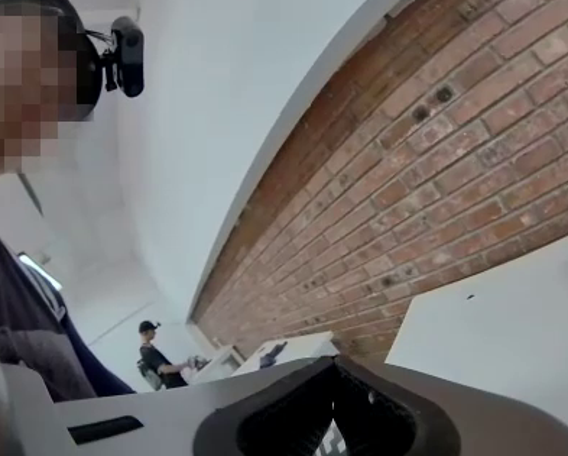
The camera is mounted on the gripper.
the point at [424, 245] camera distance (mm): 520
depth gap the point at [330, 294] vs the point at [200, 64] (mm): 195
point-to-point distance the point at [424, 122]–the point at [200, 64] (mm): 737
the point at [531, 317] vs the point at [424, 122] farther: point at [424, 122]
depth of the point at [185, 157] (mm): 983
